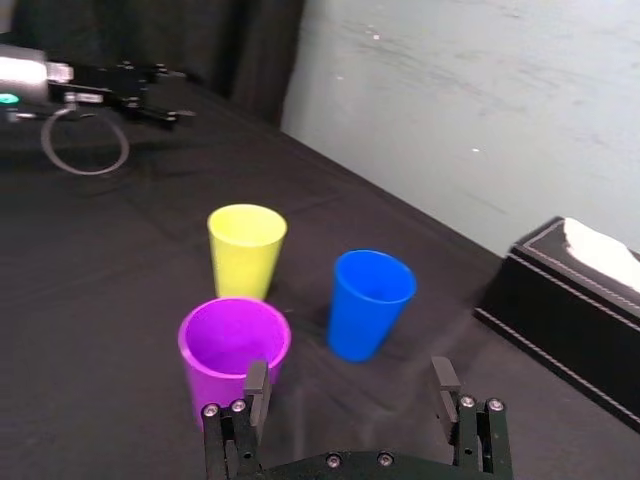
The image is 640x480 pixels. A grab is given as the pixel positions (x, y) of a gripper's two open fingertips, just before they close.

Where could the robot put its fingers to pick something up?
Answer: [[318, 284], [415, 319]]

